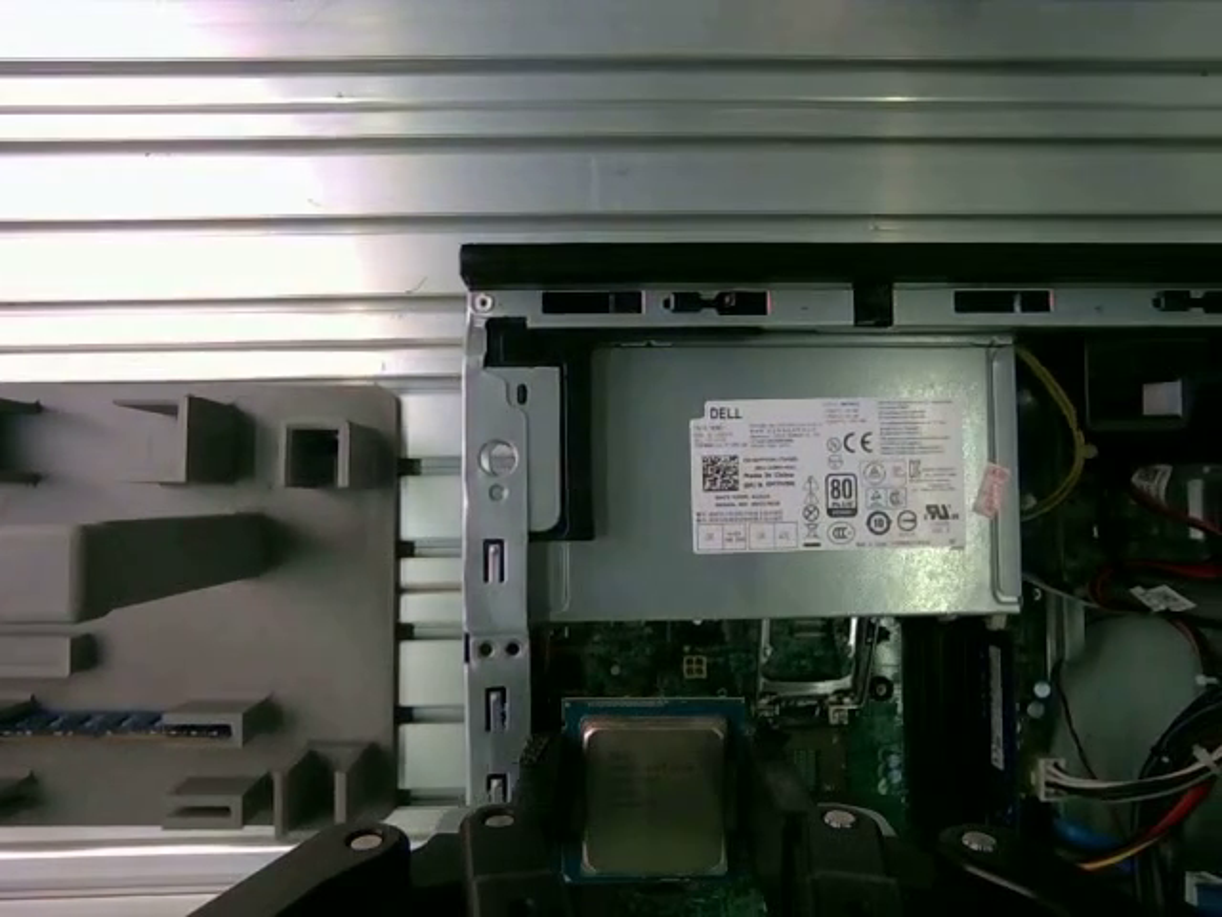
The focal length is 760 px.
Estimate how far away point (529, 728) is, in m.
0.196
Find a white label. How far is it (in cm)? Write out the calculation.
Location: (812, 472)
Opposite edges: (693, 477), (964, 471)
Size in the image = √((964 − 693)² + (477 − 471)²) = 271 px
Physical size ≈ 7.7 cm
Depth = focal length × physical size / size in the image = 760 × 7.7 / 271 = 21.6 cm
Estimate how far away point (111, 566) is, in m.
0.236
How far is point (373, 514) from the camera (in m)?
0.361
